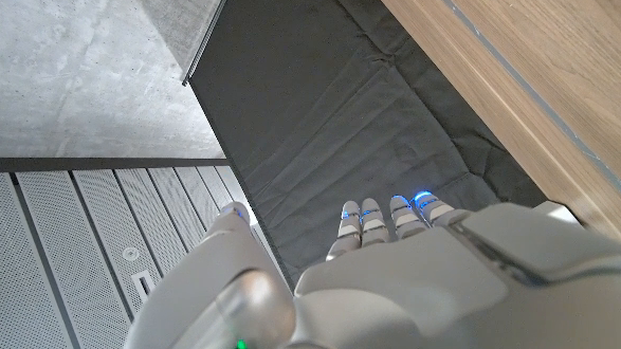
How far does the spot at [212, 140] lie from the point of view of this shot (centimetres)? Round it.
about 195 centimetres

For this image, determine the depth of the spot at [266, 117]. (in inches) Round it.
about 40 inches

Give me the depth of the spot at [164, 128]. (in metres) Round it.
about 1.56 metres

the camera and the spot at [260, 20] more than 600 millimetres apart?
yes

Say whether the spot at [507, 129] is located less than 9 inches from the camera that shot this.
no

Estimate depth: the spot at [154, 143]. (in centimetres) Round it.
about 160 centimetres

